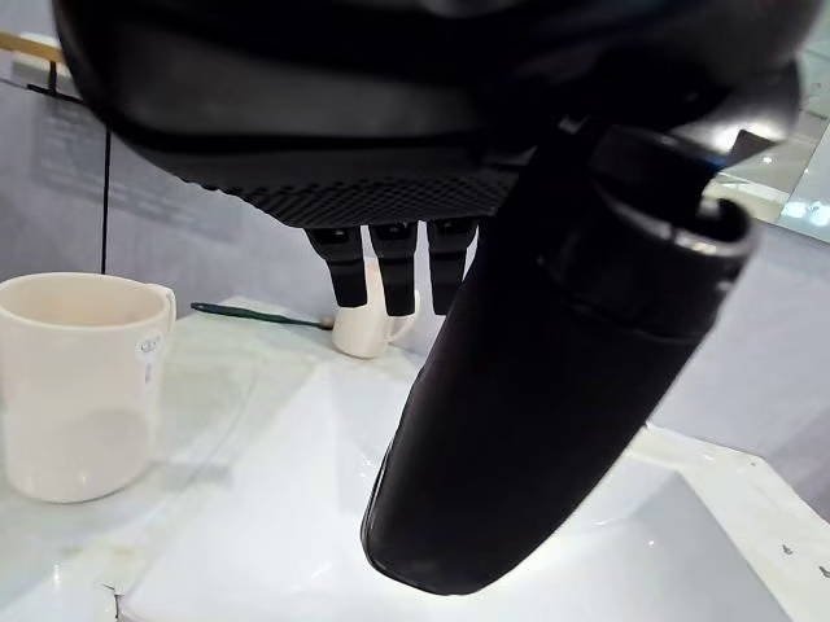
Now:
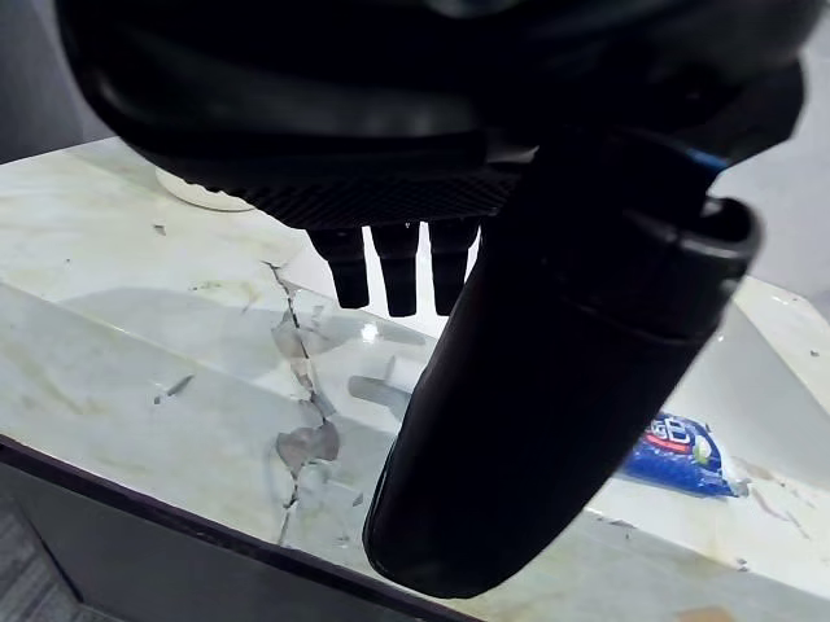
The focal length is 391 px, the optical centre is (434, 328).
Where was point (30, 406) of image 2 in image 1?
out of view
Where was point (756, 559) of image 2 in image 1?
out of view
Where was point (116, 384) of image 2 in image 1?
out of view
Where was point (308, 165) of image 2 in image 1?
on the gripper
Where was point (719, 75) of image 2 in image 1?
on the gripper
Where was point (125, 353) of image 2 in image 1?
out of view
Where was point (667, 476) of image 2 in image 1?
out of view
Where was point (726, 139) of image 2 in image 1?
on the gripper
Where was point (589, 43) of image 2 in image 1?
on the gripper
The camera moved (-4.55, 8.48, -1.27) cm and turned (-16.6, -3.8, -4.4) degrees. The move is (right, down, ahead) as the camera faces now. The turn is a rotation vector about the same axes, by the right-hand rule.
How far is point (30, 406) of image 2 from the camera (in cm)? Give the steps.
Same point in image 1: out of view, so can't triangulate
Estimated depth ≈ 19.0 cm
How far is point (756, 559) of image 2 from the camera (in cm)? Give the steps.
Same point in image 1: out of view, so can't triangulate
Estimated depth ≈ 19.3 cm
